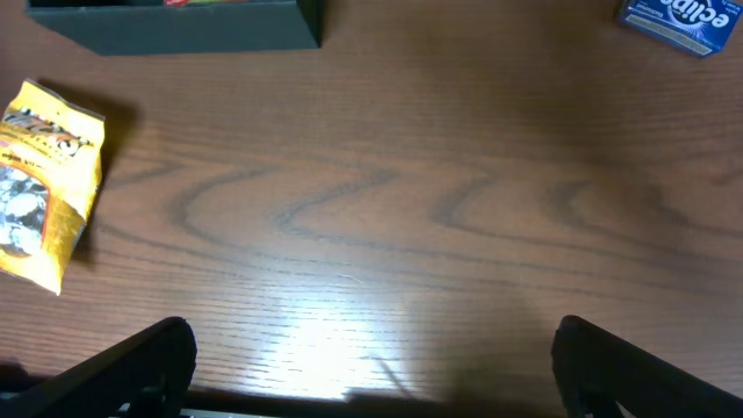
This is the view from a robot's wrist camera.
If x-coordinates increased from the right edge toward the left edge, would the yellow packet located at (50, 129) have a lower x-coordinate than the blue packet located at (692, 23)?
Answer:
no
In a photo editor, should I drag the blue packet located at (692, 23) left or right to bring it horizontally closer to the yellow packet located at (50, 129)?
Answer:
left
